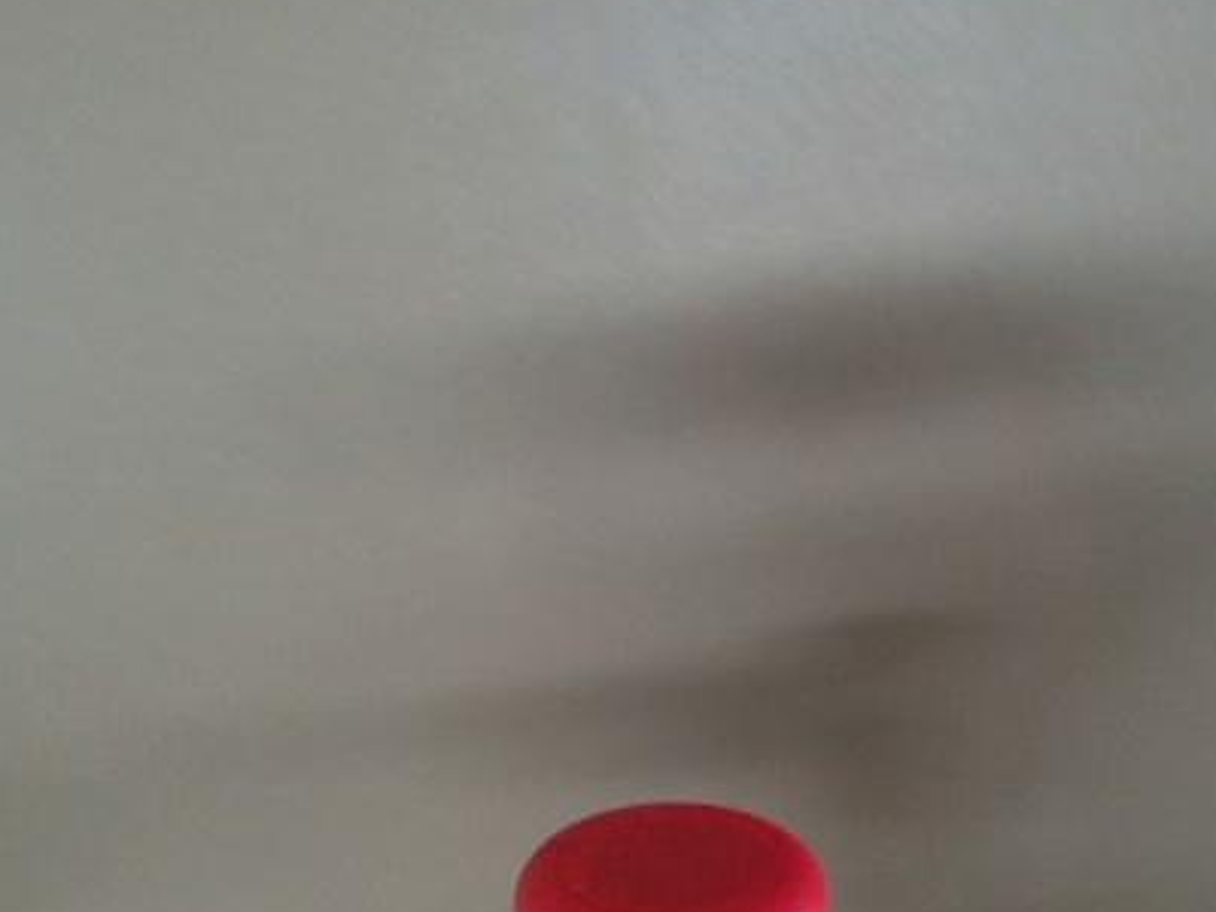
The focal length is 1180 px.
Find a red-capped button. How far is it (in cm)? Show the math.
Pixel: (673, 907)
Opposite edges: (518, 907), (828, 907)
Size in the image = 828 - 518 = 310 px
Real size ≈ 3.8 cm
Distance = focal length · real size / size in the image = 1180 · 3.8 / 310 = 14.5 cm
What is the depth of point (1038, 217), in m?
0.25
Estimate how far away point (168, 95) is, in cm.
26.0
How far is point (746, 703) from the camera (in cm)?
29.5
